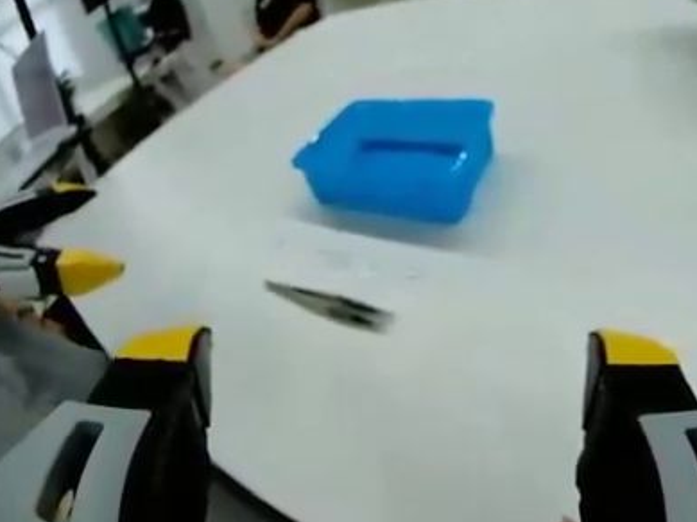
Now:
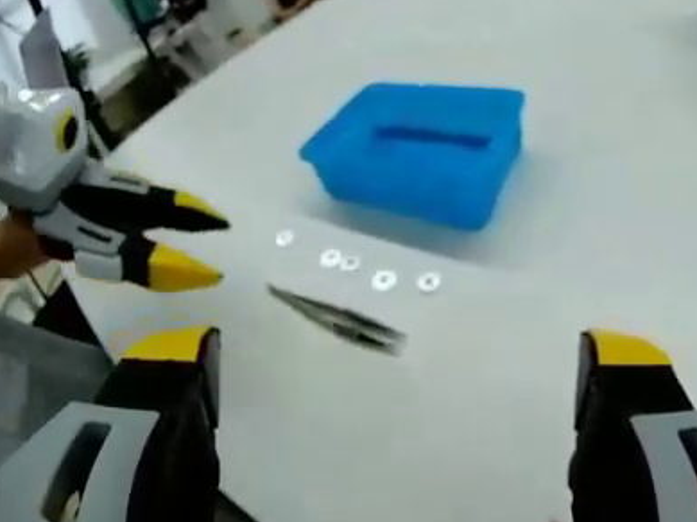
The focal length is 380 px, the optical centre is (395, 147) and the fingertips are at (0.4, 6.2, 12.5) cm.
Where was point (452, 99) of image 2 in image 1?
[429, 112]
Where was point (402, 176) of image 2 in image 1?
[385, 176]
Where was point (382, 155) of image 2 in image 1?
[366, 164]
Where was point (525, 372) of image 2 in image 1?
[508, 344]
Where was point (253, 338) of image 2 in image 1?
[250, 327]
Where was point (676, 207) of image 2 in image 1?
[642, 197]
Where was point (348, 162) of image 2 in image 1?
[335, 171]
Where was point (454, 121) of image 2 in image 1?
[431, 132]
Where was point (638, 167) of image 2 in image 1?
[604, 164]
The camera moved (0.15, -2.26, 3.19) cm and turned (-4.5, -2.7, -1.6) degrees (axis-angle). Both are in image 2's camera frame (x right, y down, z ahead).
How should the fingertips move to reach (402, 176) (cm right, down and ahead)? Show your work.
Match in image 1: (385, 176)
Lens distortion: small
Corrected for the turn = (385, 176) rotated by (4.5, 2.7, 1.6) degrees = (403, 146)
Parallax in y = 146 − 176 = -30 px
Pixels from centre = 146 − 147 = -1 px
Depth = (focal length × move down − pixels from centre × move ahead) / parallax = (380 × (-2.26) − (-1) × 3.19) / (-30) = (-858.8 − (-3.19)) / (-30) = -855.61 / (-30) = 28.5 cm
Right of the camera = (x − centre x) × depth / focal length = (402 − 395) × 28.5 / 380 = 0.5 cm
Down from the camera = (y − centre y) × depth / focal length = (176 − 147) × 28.5 / 380 = 2.2 cm
From the fingertips = (right, down, depth) − fingertips = (0.5, 2.2, 28.5) − (0.4, 6.2, 12.5) = (0.1, -4.0, 16.0) cm
Between the fingers? no
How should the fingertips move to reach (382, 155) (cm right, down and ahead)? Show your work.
Match in image 1: (366, 164)
Lens distortion: small
Corrected for the turn = (366, 164) rotated by (4.5, 2.7, 1.6) degrees = (384, 134)
Parallax in y = 134 − 155 = -21 px
Pixels from centre = 134 − 147 = -13 px
Depth = (focal length × move down − pixels from centre × move ahead) / parallax = (380 × (-2.26) − (-13) × 3.19) / (-21) = (-858.8 − (-41.47)) / (-21) = -817.33 / (-21) = 38.9 cm
Right of the camera = (x − centre x) × depth / focal length = (382 − 395) × 38.9 / 380 = -1.3 cm
Down from the camera = (y − centre y) × depth / focal length = (155 − 147) × 38.9 / 380 = 0.8 cm
From the fingertips = (right, down, depth) − fingertips = (-1.3, 0.8, 38.9) − (0.4, 6.2, 12.5) = (-1.7, -5.4, 26.4) cm
Between the fingers? no
